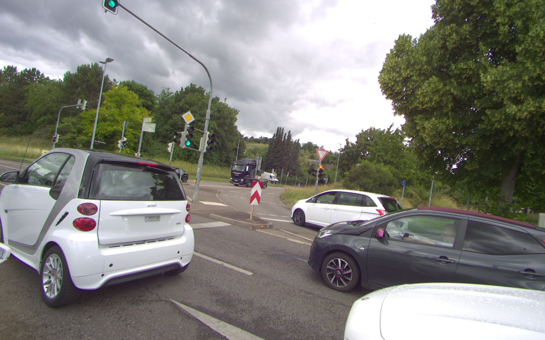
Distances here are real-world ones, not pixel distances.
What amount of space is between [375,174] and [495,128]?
18.4 metres

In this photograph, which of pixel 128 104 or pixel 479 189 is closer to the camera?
pixel 479 189

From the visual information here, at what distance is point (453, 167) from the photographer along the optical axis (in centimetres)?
1207

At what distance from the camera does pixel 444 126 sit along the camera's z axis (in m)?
9.29

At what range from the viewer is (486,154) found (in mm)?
11046

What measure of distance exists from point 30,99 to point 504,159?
64.7m

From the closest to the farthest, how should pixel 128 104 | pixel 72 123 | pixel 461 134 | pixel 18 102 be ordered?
pixel 461 134
pixel 72 123
pixel 128 104
pixel 18 102

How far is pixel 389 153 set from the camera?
33.4 metres

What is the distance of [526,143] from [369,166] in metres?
18.8

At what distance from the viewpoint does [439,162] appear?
12060mm

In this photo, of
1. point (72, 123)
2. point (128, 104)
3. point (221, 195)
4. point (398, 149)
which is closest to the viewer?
point (221, 195)

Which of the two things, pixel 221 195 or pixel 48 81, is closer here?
pixel 221 195

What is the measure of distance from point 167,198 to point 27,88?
6326cm

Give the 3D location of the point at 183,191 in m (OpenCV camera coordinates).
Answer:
(-1.16, 0.18, 3.59)

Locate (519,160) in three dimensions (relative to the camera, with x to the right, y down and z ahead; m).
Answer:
(8.68, -0.58, 9.88)

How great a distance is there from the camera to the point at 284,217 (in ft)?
44.2

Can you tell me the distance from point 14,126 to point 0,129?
2.06 metres

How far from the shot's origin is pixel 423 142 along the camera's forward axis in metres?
11.6

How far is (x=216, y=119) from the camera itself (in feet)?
196

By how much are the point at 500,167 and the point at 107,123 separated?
5010cm

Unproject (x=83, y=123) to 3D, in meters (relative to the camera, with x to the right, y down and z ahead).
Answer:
(-30.70, -8.48, 45.14)

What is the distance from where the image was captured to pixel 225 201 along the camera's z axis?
614 inches
